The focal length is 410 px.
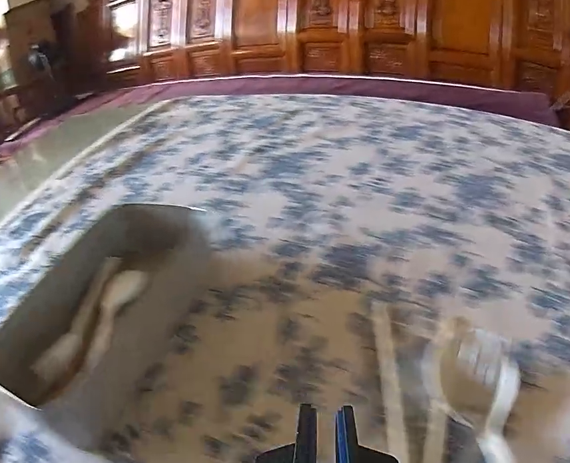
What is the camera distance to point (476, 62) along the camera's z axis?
1.123m

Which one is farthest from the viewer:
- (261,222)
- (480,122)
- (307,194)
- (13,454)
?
(480,122)

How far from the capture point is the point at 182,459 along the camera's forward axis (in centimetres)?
22.0

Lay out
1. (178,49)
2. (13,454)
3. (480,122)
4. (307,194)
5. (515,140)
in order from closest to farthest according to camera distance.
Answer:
(13,454) < (307,194) < (515,140) < (480,122) < (178,49)

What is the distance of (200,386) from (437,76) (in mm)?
1244

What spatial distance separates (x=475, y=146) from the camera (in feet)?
1.709

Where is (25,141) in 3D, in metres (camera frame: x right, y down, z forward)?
(-1.031, -0.412, 1.384)

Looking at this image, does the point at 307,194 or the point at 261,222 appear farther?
the point at 307,194

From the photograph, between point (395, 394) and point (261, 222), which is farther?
point (261, 222)

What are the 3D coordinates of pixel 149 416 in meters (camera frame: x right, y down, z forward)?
(-0.096, 0.121, 0.249)

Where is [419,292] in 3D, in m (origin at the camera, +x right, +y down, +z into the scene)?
(0.106, 0.046, 0.309)

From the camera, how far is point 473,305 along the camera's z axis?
0.950 feet

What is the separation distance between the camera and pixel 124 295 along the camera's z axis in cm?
33.2

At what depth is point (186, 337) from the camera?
30.3cm

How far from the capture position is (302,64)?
1.388m

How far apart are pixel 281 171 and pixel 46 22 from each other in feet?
6.665

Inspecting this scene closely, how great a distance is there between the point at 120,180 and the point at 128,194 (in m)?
0.061

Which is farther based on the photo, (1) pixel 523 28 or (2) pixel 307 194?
(1) pixel 523 28

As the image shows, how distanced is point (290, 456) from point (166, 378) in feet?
0.687

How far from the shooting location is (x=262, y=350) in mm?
283

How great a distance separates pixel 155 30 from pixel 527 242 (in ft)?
5.718

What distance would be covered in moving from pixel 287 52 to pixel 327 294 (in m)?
1.283

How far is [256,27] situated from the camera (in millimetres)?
1407
